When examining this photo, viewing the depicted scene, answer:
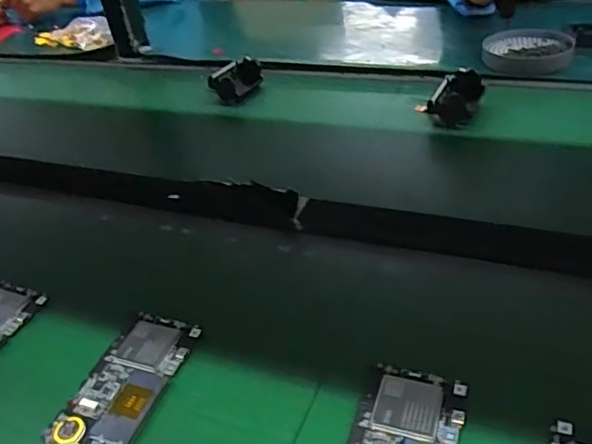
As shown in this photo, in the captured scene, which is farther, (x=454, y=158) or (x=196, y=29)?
(x=196, y=29)

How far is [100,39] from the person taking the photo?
1021 mm

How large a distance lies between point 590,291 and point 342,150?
333mm

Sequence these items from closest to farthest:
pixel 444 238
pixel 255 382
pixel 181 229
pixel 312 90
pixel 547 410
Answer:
pixel 255 382 → pixel 547 410 → pixel 444 238 → pixel 181 229 → pixel 312 90

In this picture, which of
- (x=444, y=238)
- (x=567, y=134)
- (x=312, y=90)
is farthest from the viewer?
(x=312, y=90)

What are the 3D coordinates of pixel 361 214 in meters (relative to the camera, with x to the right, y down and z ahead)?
(0.062, -0.007, 0.549)

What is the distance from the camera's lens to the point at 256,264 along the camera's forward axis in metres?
0.524

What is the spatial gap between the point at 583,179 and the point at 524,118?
10.1 cm

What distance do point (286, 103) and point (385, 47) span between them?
0.674ft

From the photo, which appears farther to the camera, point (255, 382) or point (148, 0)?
point (148, 0)

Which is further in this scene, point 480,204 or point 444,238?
point 480,204

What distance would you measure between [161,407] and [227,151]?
0.473 meters

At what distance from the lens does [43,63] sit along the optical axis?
111.8cm

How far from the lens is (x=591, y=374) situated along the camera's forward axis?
18.25 inches

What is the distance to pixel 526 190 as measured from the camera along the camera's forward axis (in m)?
0.655

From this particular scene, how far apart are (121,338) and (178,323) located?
0.047 metres

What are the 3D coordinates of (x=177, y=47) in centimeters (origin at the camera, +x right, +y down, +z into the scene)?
(-27.7, -40.9, 134.6)

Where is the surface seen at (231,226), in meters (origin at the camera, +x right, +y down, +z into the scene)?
(-0.066, 0.005, 0.586)

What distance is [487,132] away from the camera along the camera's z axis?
0.676 meters

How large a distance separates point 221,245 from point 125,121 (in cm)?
73.3

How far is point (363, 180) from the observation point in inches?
27.64

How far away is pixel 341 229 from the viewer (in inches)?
21.75

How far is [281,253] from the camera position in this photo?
53.8cm
